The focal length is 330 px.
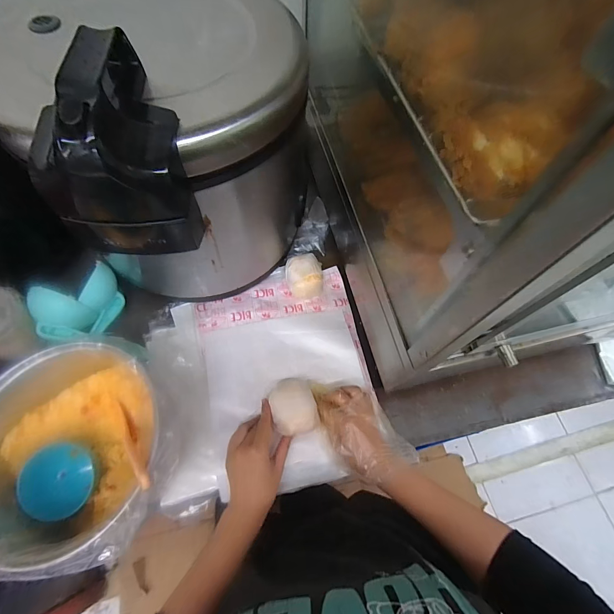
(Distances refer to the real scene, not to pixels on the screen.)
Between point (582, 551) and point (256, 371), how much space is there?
1471mm

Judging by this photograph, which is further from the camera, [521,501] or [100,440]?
[521,501]

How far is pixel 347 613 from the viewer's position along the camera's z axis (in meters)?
0.227

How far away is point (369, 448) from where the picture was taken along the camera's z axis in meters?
0.450

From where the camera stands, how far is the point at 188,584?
1.165 feet

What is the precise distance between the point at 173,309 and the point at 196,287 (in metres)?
0.067

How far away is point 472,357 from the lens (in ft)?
1.448

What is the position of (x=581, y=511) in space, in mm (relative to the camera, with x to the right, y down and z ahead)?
(1040, 773, 1248)

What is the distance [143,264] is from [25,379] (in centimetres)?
22.2

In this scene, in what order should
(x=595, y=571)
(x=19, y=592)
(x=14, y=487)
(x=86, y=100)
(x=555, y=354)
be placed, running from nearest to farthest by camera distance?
(x=86, y=100) < (x=14, y=487) < (x=555, y=354) < (x=19, y=592) < (x=595, y=571)

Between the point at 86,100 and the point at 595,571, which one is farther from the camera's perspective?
the point at 595,571

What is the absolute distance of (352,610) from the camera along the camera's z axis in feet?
0.751

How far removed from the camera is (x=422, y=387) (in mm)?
559

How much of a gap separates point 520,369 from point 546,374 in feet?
0.146

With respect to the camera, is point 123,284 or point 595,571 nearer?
point 123,284

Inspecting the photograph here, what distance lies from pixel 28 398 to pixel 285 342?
36.8 cm

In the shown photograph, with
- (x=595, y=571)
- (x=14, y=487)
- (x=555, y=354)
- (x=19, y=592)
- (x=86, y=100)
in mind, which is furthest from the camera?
(x=595, y=571)

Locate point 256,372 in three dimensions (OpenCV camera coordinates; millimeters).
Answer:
(-84, 109, 548)

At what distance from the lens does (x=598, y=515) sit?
1.238 metres

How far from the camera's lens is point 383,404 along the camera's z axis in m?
0.538

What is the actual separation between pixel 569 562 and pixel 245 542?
1.419m

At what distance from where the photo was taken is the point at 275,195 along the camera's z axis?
1.645 ft

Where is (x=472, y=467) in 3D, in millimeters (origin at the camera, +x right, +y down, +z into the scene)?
(636, 617, 1267)
